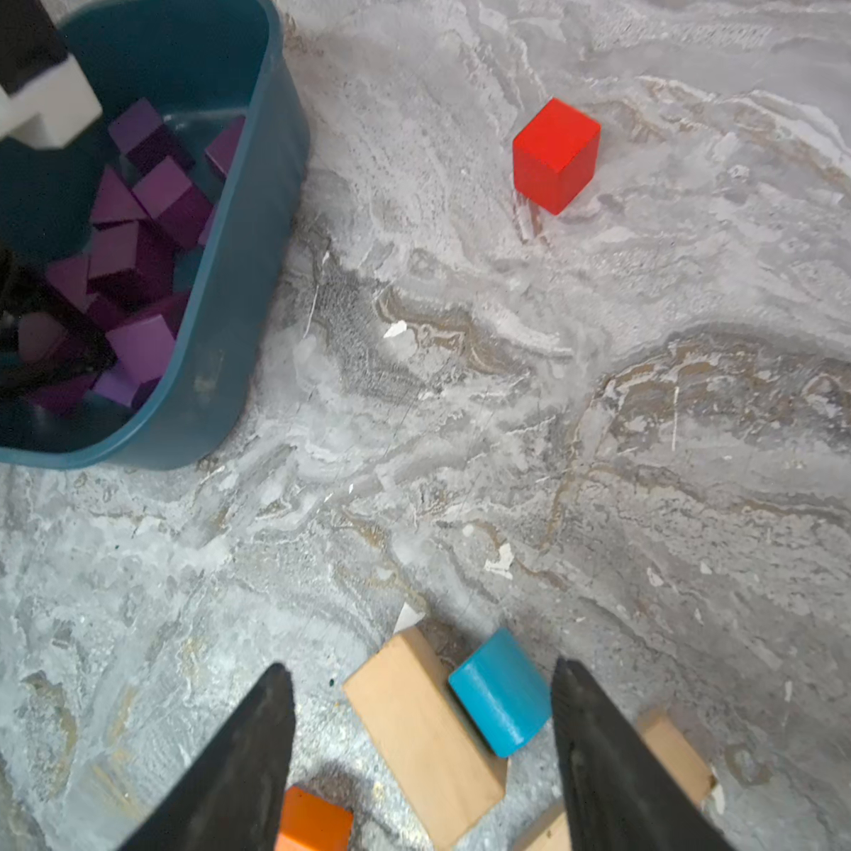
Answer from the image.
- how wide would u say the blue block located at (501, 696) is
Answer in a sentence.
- I'd estimate 1.1 in.
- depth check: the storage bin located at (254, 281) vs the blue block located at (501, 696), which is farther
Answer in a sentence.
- It would be the storage bin.
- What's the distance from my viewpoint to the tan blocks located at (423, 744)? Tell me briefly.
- Estimated at 6.6 in.
